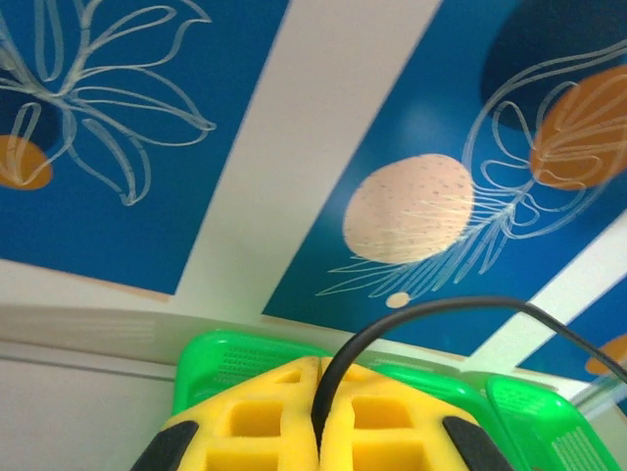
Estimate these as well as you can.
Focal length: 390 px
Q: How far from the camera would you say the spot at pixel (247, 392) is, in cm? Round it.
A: 7 cm
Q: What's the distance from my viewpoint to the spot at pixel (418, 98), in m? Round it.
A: 0.40 m
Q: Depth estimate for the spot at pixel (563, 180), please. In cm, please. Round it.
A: 49 cm
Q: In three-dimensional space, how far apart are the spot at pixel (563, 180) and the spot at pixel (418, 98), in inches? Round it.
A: 10 in
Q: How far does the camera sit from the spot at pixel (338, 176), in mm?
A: 441 mm
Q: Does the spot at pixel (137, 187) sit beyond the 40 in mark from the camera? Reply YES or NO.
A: NO
